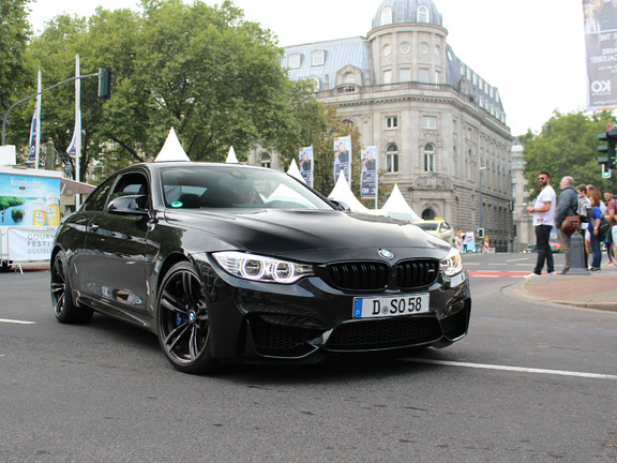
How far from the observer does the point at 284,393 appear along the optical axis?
3731mm

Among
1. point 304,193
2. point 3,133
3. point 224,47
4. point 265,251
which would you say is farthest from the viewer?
point 224,47

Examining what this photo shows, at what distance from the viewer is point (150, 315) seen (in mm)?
4698

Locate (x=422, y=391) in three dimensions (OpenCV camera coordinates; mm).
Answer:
(635, 892, 3776)

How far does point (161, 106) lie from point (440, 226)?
16.6 m

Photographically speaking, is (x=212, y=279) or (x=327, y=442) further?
(x=212, y=279)

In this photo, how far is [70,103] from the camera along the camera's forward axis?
38.7m

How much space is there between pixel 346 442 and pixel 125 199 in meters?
2.89

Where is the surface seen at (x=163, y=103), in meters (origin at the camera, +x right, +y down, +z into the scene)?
(-8.09, -7.13, 37.56)

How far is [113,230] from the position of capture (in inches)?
214

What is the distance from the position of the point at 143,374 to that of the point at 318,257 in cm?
136

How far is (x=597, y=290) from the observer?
9.02 metres

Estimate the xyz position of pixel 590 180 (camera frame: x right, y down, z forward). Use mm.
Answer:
(29595, -5334, 71416)

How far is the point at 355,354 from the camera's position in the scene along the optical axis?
3.96 m

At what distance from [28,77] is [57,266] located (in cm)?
2758

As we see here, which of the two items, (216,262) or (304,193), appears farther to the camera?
(304,193)

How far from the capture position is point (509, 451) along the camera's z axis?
2757 mm

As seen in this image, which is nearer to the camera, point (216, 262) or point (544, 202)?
point (216, 262)

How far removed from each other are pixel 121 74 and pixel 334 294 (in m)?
37.0

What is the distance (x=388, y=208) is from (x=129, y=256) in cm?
2974

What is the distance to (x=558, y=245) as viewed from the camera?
4712cm

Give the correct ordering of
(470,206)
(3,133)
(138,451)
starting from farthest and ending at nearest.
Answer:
1. (470,206)
2. (3,133)
3. (138,451)

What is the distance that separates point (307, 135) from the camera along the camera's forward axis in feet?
162
